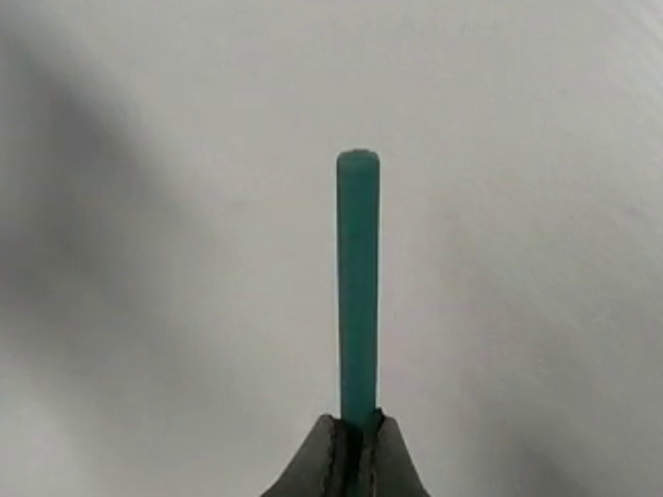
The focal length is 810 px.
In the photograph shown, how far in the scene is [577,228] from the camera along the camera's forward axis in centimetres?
23.7

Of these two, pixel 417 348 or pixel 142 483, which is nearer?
pixel 417 348

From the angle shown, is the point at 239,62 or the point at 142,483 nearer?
the point at 239,62

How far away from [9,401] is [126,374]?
2.83 inches

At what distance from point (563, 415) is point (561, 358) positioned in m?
0.018

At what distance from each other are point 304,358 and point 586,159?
0.117m

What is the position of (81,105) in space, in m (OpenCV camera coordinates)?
(-0.099, -0.056, 0.337)

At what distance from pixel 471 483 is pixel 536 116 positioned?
4.61 inches

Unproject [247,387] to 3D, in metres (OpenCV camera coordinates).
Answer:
(-0.031, 0.051, 0.296)

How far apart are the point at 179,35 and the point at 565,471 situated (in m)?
0.208

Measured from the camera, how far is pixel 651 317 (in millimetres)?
225

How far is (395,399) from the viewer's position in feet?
0.874

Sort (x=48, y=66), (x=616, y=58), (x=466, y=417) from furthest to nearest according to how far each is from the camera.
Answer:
(x=48, y=66) → (x=466, y=417) → (x=616, y=58)

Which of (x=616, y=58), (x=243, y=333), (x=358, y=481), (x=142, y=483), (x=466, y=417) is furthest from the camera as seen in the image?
(x=142, y=483)

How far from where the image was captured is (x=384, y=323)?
0.882 ft

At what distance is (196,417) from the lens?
0.309 metres

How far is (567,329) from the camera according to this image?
23.8cm

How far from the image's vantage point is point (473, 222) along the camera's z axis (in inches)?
9.99

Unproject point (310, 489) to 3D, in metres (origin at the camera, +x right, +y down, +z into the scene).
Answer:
(-0.003, 0.031, 0.102)

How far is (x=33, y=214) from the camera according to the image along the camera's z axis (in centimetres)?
35.1

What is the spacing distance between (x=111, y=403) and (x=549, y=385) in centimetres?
18.2

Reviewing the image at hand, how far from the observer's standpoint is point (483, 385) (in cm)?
25.1
